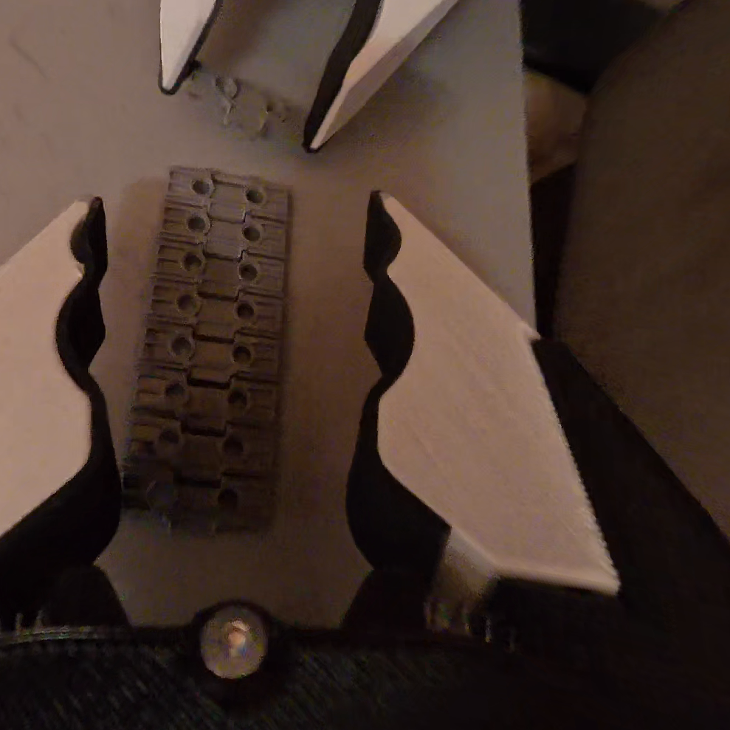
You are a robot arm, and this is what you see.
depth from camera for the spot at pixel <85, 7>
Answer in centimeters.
16.5 centimeters
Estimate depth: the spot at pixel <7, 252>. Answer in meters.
0.142 meters
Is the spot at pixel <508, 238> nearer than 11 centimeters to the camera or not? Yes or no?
No
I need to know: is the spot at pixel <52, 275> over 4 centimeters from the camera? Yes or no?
Yes
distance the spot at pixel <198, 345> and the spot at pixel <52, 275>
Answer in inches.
2.3 inches
